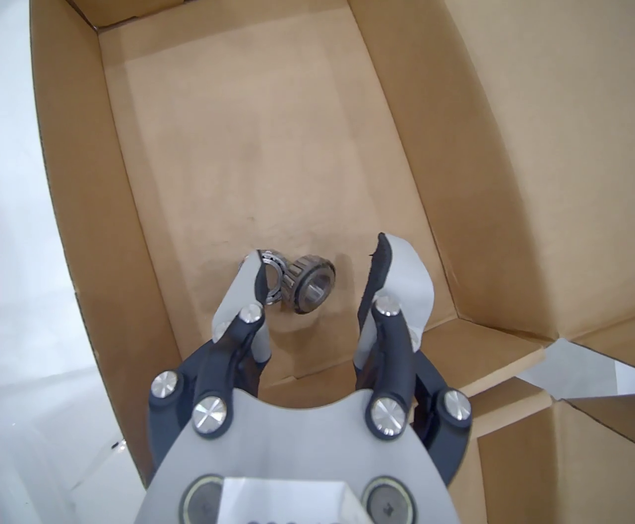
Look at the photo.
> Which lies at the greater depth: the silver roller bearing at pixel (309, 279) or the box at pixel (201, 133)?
The farther one is the box.
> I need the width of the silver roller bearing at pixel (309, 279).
Somewhere near 36 mm.
